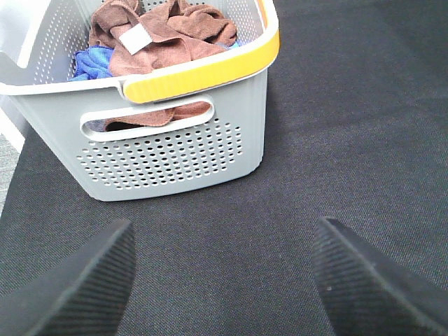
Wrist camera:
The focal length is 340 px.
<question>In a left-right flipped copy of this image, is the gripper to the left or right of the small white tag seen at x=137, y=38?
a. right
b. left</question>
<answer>b. left</answer>
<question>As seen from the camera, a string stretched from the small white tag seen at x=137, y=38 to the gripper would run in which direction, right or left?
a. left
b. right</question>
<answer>b. right</answer>
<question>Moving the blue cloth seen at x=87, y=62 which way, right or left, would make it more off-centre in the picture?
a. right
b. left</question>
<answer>b. left</answer>
